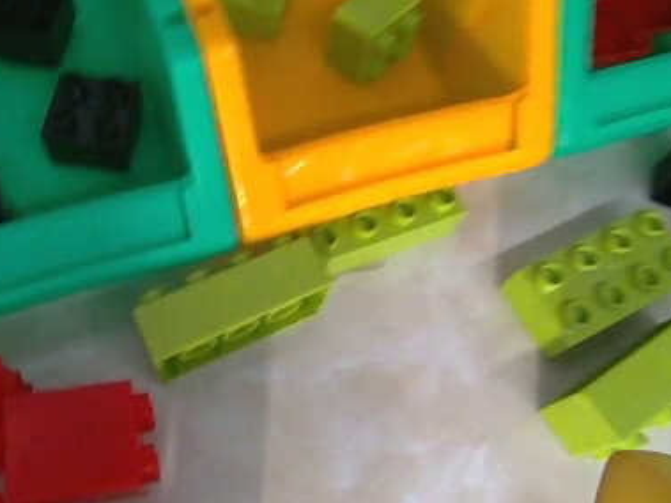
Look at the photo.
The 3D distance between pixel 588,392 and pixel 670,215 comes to 11.0 cm.
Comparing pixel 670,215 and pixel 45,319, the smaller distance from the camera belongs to pixel 45,319.
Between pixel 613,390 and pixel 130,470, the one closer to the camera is pixel 130,470.
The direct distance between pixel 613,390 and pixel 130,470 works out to 15.2 cm.
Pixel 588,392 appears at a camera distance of 23.2 cm.
